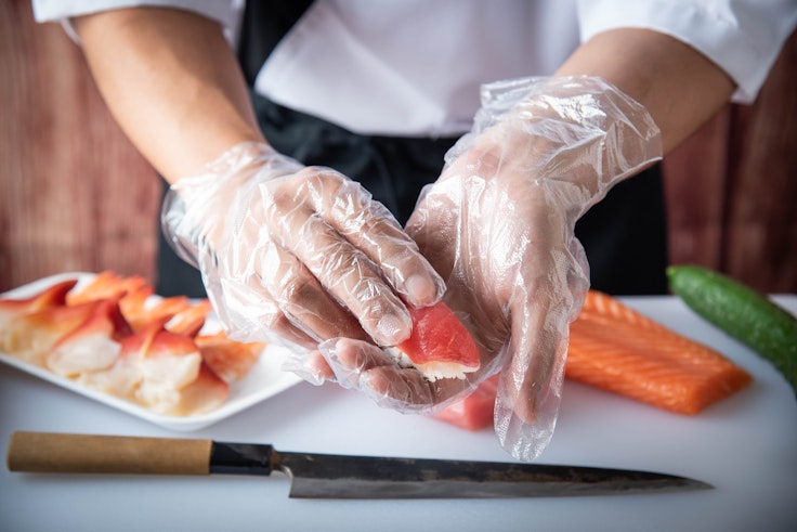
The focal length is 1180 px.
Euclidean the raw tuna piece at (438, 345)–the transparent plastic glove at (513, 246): 71 mm
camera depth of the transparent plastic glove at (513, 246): 601 mm
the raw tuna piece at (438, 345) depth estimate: 567 mm
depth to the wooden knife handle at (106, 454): 619 mm
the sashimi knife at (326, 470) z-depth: 617 mm
